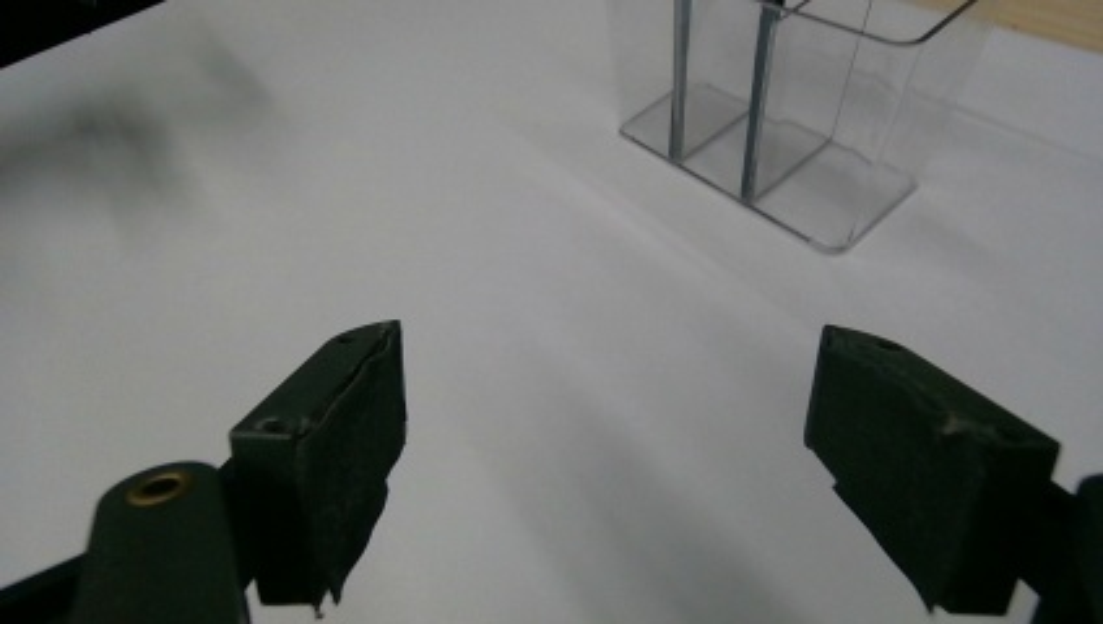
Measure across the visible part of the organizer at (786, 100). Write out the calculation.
Physical size ≈ 13.1 cm
Edges: (623, 126), (943, 126)
Apparent size = 943 - 623 = 320 px
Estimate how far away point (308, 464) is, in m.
0.065
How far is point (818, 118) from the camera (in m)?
0.189
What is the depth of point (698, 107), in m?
0.229
